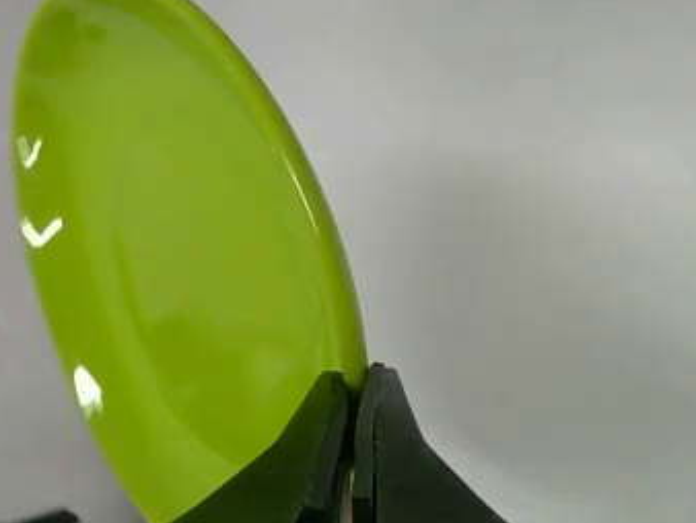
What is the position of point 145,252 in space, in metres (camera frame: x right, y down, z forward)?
(-0.055, -0.002, 0.226)

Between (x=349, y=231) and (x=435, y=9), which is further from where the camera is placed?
(x=349, y=231)

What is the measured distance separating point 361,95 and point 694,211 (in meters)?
0.192

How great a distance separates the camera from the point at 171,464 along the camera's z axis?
22.7cm

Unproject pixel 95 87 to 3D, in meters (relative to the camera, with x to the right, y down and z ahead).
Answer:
(-0.067, -0.046, 0.221)

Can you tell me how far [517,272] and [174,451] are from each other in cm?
17.9

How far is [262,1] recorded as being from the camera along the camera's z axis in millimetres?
481

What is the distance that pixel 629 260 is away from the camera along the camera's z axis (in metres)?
0.305

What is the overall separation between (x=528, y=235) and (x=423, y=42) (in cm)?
10.7

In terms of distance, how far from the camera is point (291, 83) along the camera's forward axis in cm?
46.6

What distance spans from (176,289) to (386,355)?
0.220 metres

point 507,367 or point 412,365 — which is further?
point 412,365

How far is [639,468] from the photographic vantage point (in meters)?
0.310

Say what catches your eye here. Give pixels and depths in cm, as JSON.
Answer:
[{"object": "lime green plate", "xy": [169, 256], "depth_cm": 21.8}]

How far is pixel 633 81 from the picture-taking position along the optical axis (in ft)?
0.972

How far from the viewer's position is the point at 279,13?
1.538ft

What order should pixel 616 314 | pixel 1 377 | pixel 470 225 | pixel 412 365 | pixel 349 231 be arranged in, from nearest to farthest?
pixel 616 314, pixel 470 225, pixel 412 365, pixel 349 231, pixel 1 377

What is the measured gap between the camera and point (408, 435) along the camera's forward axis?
106 mm
